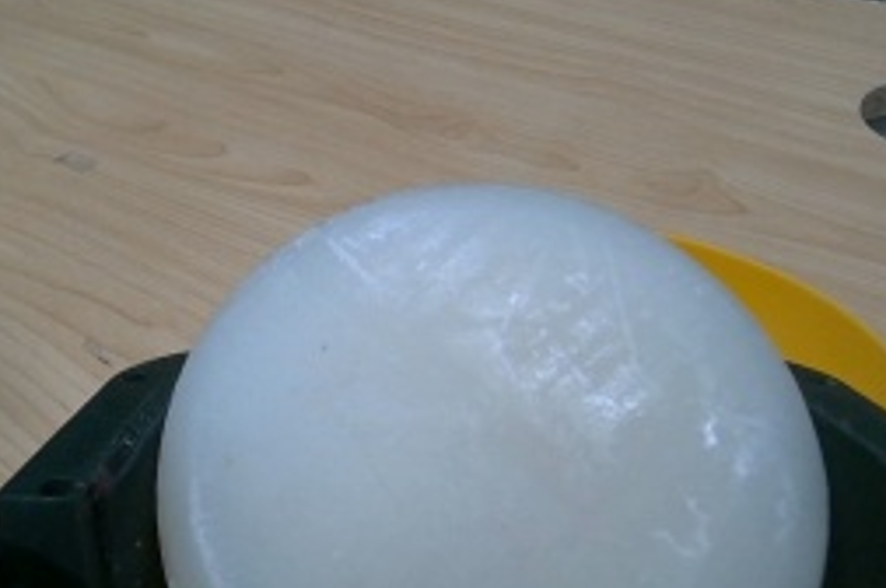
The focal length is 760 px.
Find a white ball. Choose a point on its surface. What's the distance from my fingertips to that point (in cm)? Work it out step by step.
Where the fingertips would meet: at (461, 418), depth ≈ 11.2 cm
White ball: at (492, 477), depth ≈ 6.8 cm
Ahead = object depth - fingertip depth = 6.8 - 11.2 = -4.4 cm
Right of the fingertips ≈ -0.1 cm
Down from the fingertips ≈ 0.3 cm
Distance = √(ahead² + right² + down²) = √((-4.4)² + (-0.1)² + 0.3²) = 4.4 cm
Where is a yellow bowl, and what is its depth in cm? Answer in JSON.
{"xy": [821, 337], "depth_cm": 19.1}
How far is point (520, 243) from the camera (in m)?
0.08
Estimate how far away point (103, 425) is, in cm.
7.9
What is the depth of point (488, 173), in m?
0.32
